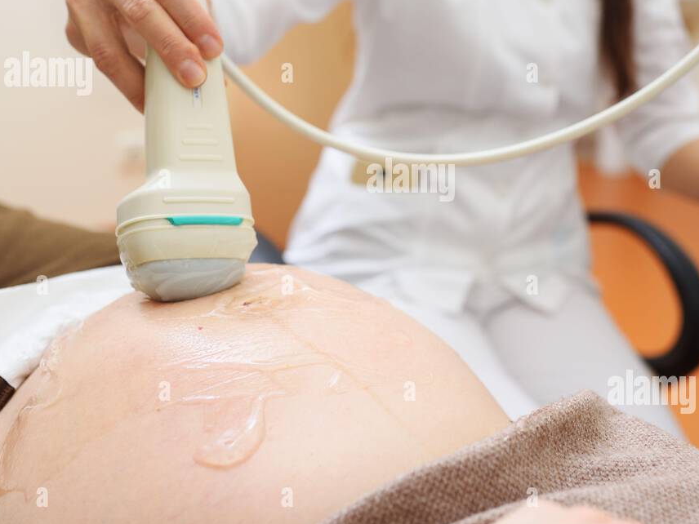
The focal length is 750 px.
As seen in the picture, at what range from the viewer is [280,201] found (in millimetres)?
865

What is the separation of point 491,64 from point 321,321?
553mm

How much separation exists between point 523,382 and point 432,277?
0.16 meters

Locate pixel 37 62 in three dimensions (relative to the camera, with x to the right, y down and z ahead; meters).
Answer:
(-0.39, -0.25, 0.95)

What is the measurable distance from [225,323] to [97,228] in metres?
0.57

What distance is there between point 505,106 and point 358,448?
25.6 inches

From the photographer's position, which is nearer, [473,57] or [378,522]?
[378,522]

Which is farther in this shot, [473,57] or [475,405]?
[473,57]

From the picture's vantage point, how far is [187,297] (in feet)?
1.76

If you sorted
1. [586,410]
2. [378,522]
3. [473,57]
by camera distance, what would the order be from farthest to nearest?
[473,57] > [586,410] > [378,522]

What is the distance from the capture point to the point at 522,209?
0.97 m

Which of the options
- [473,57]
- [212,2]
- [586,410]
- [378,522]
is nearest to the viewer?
[378,522]

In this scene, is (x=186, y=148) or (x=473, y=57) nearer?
(x=186, y=148)

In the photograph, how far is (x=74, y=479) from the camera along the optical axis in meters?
0.45

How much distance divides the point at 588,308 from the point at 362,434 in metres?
0.62

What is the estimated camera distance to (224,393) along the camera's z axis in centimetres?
46

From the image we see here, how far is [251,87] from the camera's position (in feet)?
1.87

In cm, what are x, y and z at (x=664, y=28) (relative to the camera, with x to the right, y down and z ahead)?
(49, -36, 110)

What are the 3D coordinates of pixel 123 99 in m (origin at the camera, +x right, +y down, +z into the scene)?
(-0.19, -0.14, 0.64)

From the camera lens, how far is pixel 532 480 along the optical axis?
394 mm

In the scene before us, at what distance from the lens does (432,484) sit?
373mm

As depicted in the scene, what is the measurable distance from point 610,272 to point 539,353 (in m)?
1.58

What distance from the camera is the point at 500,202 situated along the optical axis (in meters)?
0.96
